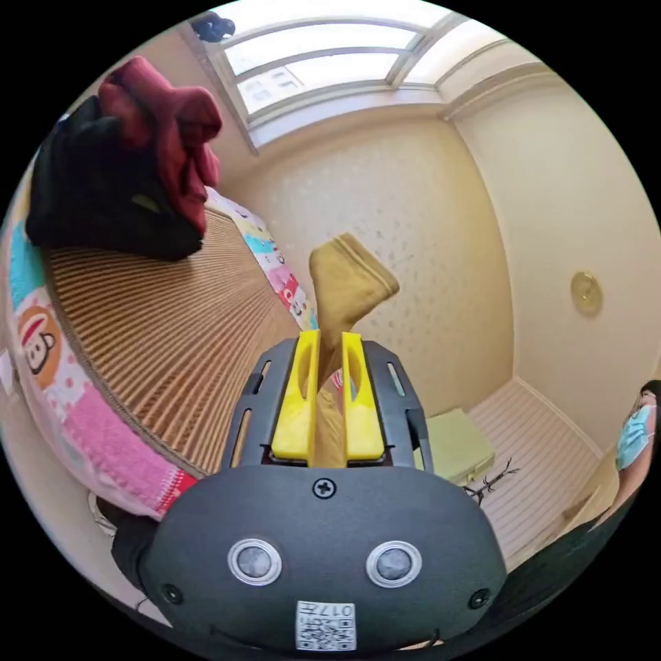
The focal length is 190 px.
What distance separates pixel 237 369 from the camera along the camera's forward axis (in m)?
0.341

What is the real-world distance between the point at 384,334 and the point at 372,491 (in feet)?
6.161

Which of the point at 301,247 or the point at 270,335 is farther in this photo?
the point at 301,247

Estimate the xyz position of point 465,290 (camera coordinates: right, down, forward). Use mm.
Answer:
(1390, -497, 1731)

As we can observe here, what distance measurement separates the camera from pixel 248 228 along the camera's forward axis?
917mm

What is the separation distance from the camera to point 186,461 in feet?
0.488

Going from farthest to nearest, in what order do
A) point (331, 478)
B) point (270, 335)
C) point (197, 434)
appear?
1. point (270, 335)
2. point (197, 434)
3. point (331, 478)

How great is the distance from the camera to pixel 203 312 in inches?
12.99

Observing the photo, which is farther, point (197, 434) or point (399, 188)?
point (399, 188)

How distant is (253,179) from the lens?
48.05 inches

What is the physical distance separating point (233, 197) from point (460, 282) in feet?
7.413

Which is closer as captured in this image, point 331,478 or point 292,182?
point 331,478

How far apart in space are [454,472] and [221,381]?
8.205 ft

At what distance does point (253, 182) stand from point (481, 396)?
3804 mm

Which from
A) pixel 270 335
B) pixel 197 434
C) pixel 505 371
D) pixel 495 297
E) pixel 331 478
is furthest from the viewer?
pixel 505 371

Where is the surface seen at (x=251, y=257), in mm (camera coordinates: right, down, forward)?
(-363, -358, 783)

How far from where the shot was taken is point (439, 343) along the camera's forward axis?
1.952 metres

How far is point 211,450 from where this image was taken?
0.188m

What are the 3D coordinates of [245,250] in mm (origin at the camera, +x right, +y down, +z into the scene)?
(-373, -372, 735)

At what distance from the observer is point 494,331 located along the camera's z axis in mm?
1959

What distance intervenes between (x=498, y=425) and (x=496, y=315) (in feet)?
5.202

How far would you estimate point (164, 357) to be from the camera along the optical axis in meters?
0.201

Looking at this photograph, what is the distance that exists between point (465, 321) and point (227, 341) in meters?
2.274
